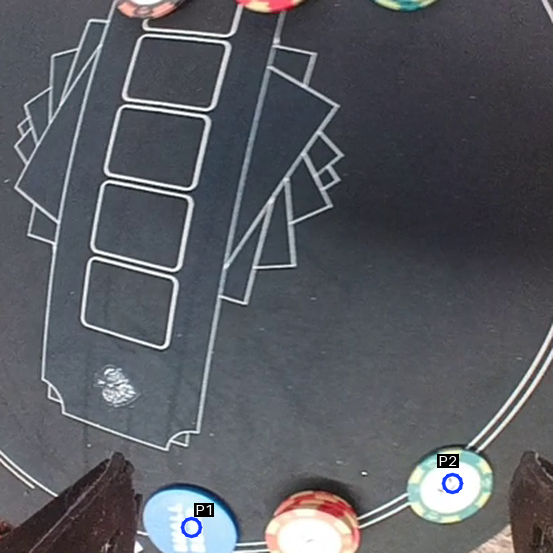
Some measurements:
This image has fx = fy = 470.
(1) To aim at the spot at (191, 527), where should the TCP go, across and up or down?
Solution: 2.6 in to the left, 4.7 in down
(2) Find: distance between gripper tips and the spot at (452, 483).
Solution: 5.0 in
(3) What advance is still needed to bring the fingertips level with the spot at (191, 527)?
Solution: 2.3 in
